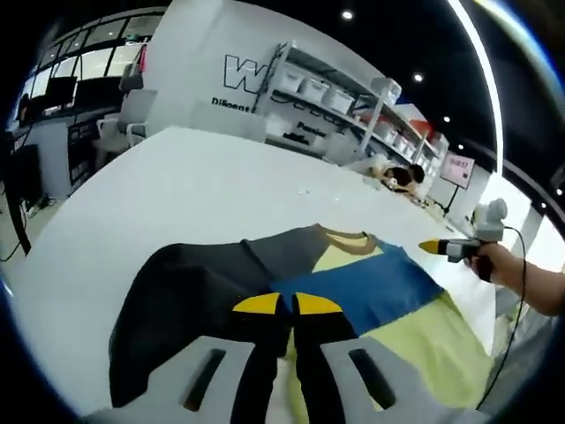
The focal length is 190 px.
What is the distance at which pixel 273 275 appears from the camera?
0.616 feet

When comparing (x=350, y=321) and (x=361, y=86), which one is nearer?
(x=350, y=321)

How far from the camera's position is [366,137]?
233.9 cm

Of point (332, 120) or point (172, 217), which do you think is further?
point (332, 120)

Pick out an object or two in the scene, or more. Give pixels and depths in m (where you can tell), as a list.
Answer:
- table [203,185]: 0.314 m
- shelves [335,88]
- shirt [291,291]

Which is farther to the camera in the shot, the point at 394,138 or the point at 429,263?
the point at 394,138

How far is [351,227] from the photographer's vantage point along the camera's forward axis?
14.90 inches

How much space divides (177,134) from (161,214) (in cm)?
56.0

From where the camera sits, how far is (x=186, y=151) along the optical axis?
0.452 meters

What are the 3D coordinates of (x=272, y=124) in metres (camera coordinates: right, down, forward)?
(-0.160, -0.970, 1.917)

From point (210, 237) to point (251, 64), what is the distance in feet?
8.560

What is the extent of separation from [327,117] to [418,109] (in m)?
2.669

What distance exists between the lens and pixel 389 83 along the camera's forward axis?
2.033m

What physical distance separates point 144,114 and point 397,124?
3926 millimetres

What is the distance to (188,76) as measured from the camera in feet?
5.264

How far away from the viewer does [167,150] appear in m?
0.411

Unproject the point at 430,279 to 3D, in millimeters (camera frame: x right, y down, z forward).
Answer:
(270, 128, 258)

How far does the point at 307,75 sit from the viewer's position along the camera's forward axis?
2197mm
